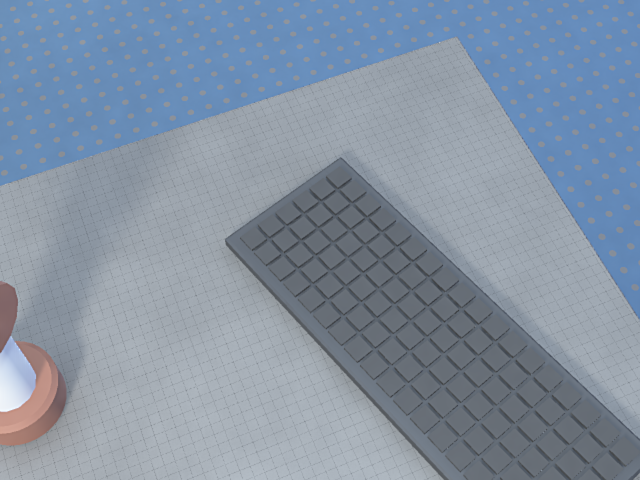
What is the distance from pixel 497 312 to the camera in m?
0.771

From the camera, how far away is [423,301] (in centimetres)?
77.6

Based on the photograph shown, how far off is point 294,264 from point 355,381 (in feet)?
0.370

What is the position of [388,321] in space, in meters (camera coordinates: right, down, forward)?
(0.055, 0.065, 0.765)

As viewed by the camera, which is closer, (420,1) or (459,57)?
(459,57)

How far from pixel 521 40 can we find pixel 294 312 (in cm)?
131.6

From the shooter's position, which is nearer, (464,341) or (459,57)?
(464,341)

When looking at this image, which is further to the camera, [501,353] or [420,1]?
[420,1]

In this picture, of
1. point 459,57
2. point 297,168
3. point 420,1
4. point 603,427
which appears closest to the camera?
point 603,427

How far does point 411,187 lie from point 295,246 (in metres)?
0.123

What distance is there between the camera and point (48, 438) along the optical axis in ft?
2.417

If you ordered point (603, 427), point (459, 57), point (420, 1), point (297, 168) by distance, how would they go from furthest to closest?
point (420, 1) → point (459, 57) → point (297, 168) → point (603, 427)

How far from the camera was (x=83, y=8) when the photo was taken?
1.990 meters

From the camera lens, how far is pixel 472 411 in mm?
726

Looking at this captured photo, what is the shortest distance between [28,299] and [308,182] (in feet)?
0.839

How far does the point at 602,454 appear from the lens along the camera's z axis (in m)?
0.711

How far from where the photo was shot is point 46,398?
0.716 metres

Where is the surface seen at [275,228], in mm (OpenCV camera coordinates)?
(-38, -10, 810)

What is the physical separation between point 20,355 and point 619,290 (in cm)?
47.7

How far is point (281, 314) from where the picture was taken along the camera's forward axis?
788 mm

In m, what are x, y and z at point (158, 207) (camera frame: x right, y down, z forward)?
(-0.142, -0.029, 0.842)

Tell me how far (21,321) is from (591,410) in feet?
1.505

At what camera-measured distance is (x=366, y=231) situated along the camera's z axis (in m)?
0.808
